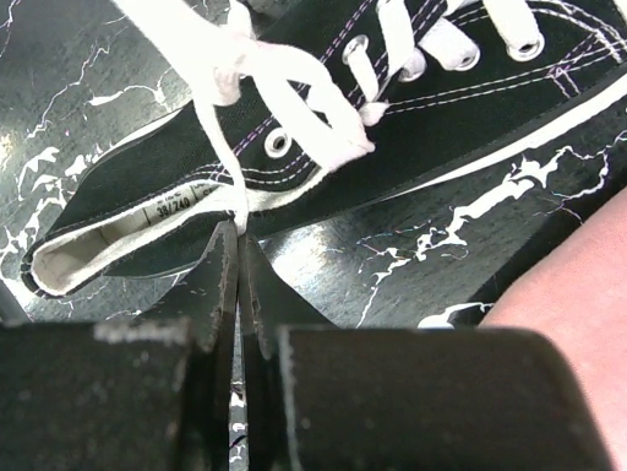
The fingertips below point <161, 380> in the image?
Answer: No.
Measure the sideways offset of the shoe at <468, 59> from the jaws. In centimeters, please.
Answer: Right 7.1 centimeters.
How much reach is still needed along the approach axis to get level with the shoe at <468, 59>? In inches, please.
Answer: 1.6 inches.
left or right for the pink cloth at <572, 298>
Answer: Right.
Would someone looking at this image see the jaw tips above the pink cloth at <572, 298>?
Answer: Yes.
